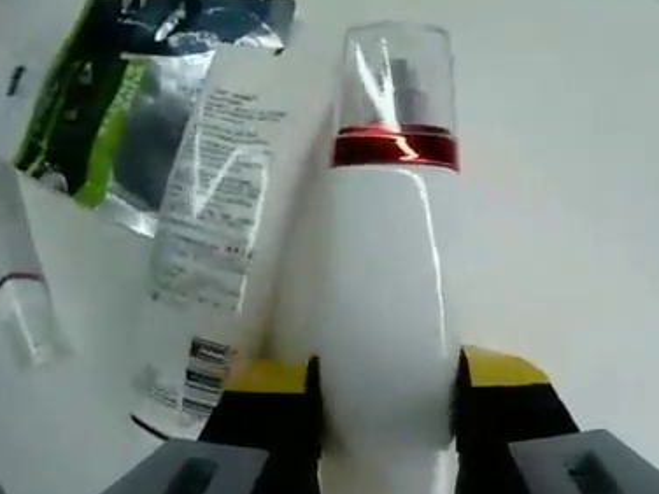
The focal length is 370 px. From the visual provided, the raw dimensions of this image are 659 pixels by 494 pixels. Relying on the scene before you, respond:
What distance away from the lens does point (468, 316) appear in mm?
126

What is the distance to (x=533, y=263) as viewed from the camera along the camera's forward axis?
0.123m

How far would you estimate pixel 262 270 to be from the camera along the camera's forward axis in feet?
0.455

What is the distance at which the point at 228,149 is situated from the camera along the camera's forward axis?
0.469 ft

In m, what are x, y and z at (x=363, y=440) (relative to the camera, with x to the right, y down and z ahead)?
(0.007, 0.053, 0.092)

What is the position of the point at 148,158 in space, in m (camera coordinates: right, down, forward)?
(-0.082, -0.036, 0.148)

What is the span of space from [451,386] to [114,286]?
143mm

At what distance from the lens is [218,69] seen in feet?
0.479

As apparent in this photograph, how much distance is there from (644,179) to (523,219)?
6.6 centimetres

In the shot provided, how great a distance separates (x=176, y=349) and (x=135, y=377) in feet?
0.097

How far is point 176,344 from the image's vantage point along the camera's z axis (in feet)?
0.467

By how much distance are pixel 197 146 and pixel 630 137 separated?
7.43 inches

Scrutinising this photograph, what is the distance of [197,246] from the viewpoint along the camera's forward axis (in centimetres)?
14.3

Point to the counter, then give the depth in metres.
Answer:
(621, 174), 0.119 metres

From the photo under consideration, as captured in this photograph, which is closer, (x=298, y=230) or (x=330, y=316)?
(x=330, y=316)

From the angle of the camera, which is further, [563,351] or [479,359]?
[563,351]

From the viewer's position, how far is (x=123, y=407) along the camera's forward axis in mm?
145
